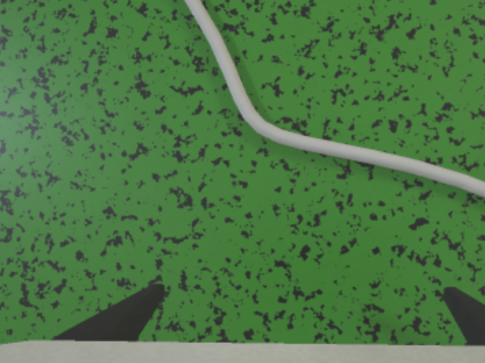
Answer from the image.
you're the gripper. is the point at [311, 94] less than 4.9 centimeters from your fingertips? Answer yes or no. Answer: no
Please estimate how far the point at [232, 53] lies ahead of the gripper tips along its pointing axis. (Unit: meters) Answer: 0.078 meters
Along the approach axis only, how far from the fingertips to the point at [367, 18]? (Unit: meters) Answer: 0.080 meters
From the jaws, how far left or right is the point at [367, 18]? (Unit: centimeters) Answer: right: 2.7 centimeters
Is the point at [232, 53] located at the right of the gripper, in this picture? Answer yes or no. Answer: no
